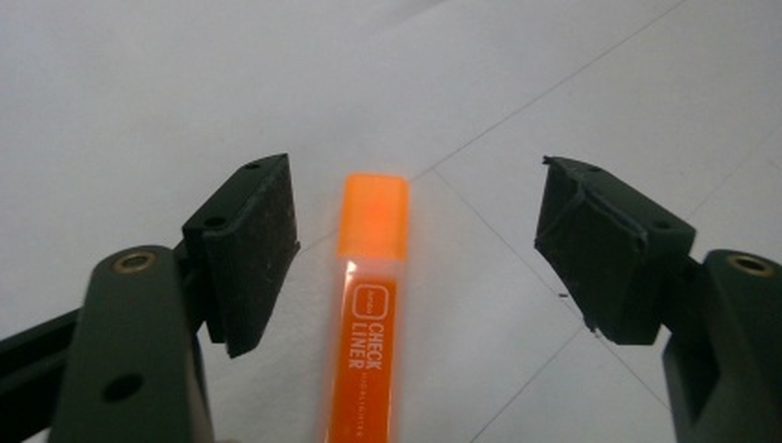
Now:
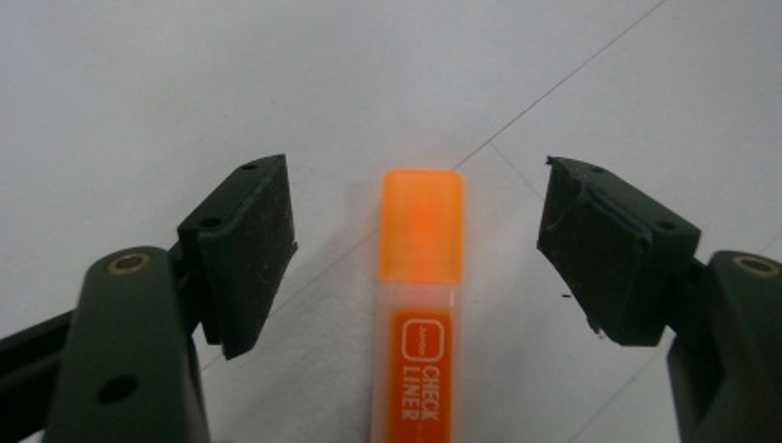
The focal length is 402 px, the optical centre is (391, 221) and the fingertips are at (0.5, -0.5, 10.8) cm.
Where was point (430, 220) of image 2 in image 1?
[380, 212]
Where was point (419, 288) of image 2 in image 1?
[369, 261]
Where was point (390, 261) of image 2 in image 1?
[346, 240]
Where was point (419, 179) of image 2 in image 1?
[373, 181]
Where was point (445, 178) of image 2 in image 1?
[394, 181]
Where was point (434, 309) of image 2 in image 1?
[381, 278]
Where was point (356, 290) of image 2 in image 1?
[317, 275]
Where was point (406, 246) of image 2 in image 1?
[360, 230]
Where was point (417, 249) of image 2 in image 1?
[369, 232]
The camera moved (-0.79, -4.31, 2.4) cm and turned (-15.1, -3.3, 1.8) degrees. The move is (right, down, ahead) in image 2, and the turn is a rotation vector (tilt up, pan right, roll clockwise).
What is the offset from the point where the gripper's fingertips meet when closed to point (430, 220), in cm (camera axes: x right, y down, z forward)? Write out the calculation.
Match in image 1: (380, 212)
Lens distortion: small
Without the rotation = (380, 212) rotated by (15.1, 3.3, -1.8) degrees = (401, 103)
Shift in y = 103 - 220 = -117 px
Pixels from centre = 103 - 221 = -118 px
Depth = (focal length * move down - pixels from centre * move ahead) / shift = (402 * (-4.31) - (-118) * 2.4) / (-117) = (-1732.62 - (-283.2)) / (-117) = -1449.42 / (-117) = 12.4 cm
Right of the camera = (x - centre x) * depth / focal length = (430 - 391) * 12.4 / 402 = 1.2 cm
Down from the camera = (y - centre y) * depth / focal length = (220 - 221) * 12.4 / 402 = 0.0 cm
From the fingertips = (right, down, depth) - fingertips = (1.2, 0.0, 12.4) - (0.5, -0.5, 10.8) = (0.7, 0.5, 1.6) cm
Between the fingers? maybe
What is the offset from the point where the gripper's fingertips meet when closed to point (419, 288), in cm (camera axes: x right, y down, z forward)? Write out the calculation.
Match in image 1: (369, 261)
Lens distortion: small
Without the rotation = (369, 261) rotated by (15.1, 3.3, -1.8) degrees = (392, 155)
Shift in y = 155 - 288 = -133 px
Pixels from centre = 155 - 221 = -66 px
Depth = (focal length * move down - pixels from centre * move ahead) / shift = (402 * (-4.31) - (-66) * 2.4) / (-133) = (-1732.62 - (-158.4)) / (-133) = -1574.22 / (-133) = 11.8 cm
Right of the camera = (x - centre x) * depth / focal length = (419 - 391) * 11.8 / 402 = 0.8 cm
Down from the camera = (y - centre y) * depth / focal length = (288 - 221) * 11.8 / 402 = 2.0 cm
From the fingertips = (right, down, depth) - fingertips = (0.8, 2.0, 11.8) - (0.5, -0.5, 10.8) = (0.3, 2.5, 1.0) cm
Between the fingers? no
